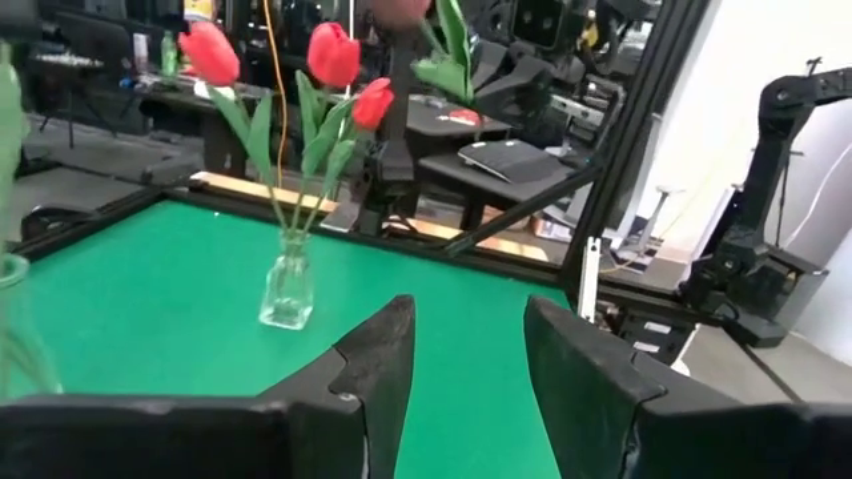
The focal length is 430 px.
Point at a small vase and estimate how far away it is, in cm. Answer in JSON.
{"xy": [288, 297], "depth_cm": 50.6}
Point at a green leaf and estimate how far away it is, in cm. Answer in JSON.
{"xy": [309, 100], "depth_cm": 36.6}
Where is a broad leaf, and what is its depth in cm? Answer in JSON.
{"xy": [439, 72], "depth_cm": 40.3}
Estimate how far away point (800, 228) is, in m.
2.85
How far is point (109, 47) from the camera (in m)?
2.04
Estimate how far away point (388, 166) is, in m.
0.69
